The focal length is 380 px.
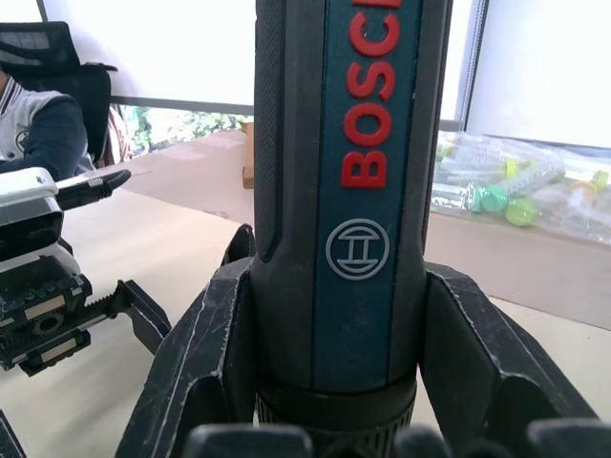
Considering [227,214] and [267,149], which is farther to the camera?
[227,214]

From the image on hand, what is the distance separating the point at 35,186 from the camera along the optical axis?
0.604 feet

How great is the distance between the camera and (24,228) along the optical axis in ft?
0.599

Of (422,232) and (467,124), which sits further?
(467,124)

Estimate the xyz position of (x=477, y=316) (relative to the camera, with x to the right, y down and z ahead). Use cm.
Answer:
(3.0, 1.5, 6.6)

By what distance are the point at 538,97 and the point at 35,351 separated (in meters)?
0.813

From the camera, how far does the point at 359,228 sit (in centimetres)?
6.5

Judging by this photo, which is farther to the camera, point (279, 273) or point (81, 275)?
point (81, 275)

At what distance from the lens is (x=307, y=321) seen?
0.233 feet

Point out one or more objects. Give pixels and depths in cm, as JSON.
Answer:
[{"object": "screwdriver", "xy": [356, 191], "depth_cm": 6.4}]

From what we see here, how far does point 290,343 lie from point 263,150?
3.8cm

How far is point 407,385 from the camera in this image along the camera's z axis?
79mm

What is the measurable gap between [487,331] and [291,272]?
35mm

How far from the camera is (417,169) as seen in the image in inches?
2.56

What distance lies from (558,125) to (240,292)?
78.8cm

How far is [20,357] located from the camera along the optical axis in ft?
0.684

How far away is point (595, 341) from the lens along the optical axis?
27.5cm

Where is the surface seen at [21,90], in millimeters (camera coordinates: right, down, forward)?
(-833, -407, 1081)
